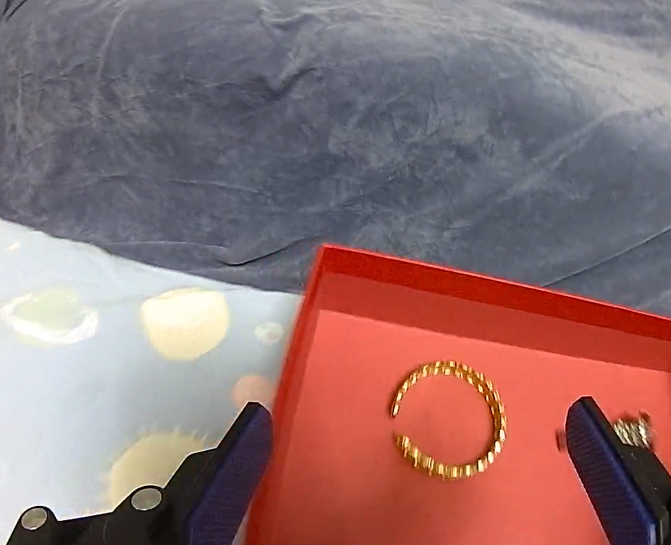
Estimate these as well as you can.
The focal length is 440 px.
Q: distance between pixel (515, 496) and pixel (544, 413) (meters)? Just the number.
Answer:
0.050
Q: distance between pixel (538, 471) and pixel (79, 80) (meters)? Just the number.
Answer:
0.823
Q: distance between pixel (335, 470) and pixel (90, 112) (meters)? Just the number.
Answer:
0.740
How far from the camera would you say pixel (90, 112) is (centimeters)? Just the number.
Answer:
65.2
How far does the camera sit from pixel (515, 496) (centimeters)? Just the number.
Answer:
17.5
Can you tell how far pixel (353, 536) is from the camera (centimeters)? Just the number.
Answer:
16.2
